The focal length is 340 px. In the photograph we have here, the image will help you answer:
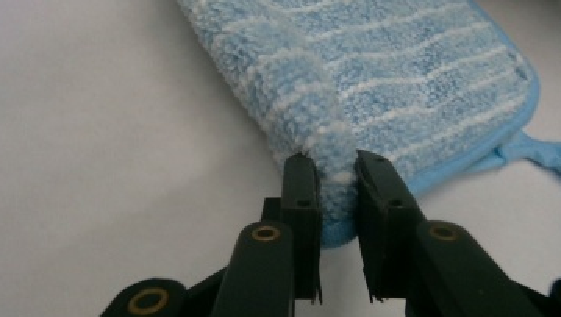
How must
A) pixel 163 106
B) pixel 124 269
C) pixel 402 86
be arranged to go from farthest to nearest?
pixel 402 86 → pixel 163 106 → pixel 124 269

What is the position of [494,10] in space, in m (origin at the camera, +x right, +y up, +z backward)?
(0.130, 0.090, -0.197)

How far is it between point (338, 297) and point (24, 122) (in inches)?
4.54

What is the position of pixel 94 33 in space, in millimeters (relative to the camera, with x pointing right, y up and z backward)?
(-68, 46, -129)

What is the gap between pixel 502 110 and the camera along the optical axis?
15.8 centimetres

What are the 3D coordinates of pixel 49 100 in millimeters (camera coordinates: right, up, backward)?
(-76, 19, -116)

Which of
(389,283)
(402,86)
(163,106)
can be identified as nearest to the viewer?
(389,283)

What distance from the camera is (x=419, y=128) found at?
143 mm

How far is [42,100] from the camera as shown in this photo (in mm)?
115

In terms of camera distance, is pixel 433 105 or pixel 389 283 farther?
pixel 433 105

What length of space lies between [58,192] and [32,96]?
3.5 cm

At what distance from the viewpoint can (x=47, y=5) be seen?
12.9cm

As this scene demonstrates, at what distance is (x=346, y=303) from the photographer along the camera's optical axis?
0.111 m

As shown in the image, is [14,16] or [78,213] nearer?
[78,213]

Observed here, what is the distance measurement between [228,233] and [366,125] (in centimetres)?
6.4

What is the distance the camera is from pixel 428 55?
163mm

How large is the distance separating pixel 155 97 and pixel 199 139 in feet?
0.073

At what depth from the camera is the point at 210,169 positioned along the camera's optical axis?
0.119 m

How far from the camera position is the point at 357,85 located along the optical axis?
0.138 meters

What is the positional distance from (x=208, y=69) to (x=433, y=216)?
106mm

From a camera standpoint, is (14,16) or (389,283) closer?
(389,283)

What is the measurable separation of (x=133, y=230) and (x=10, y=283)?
32 mm

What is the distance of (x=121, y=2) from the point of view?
0.137 metres
